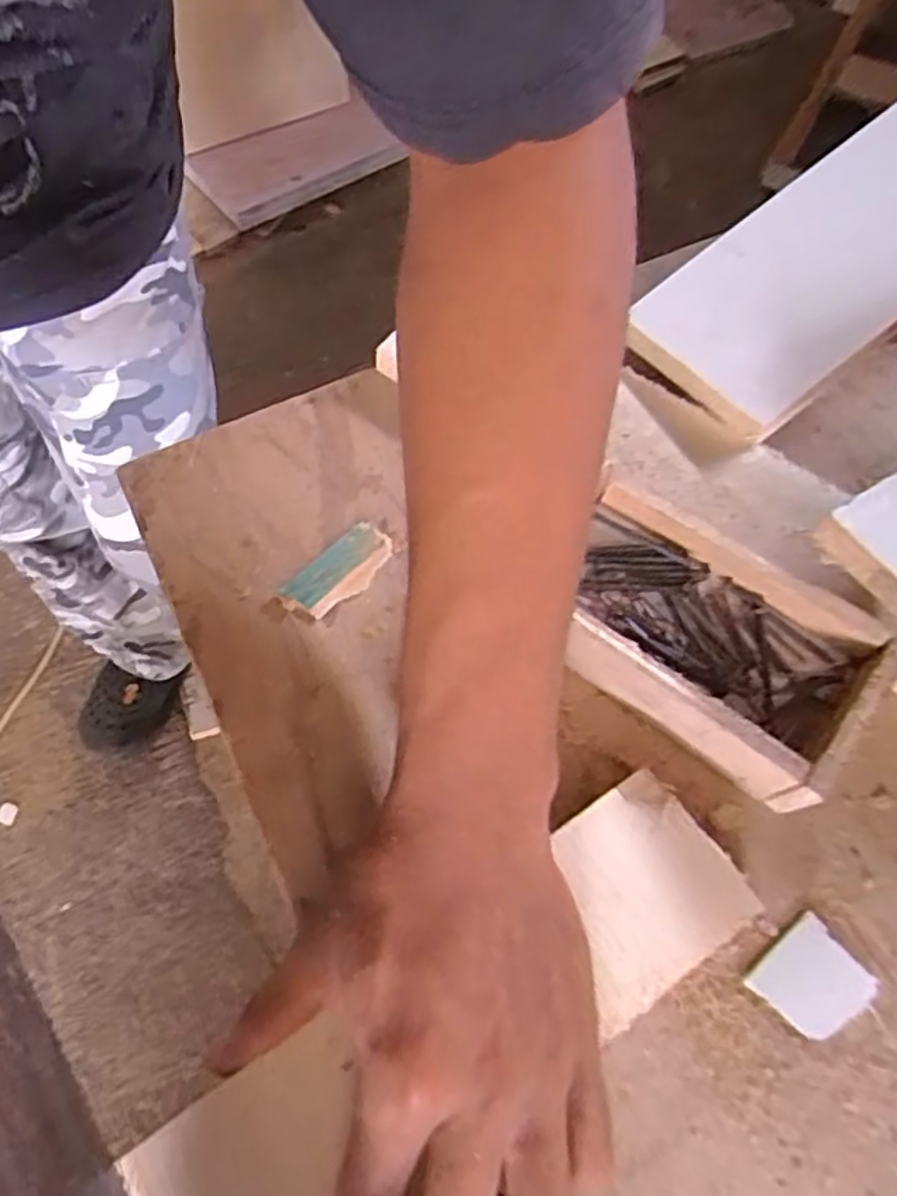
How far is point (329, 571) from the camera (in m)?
0.385
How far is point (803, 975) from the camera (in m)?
0.299
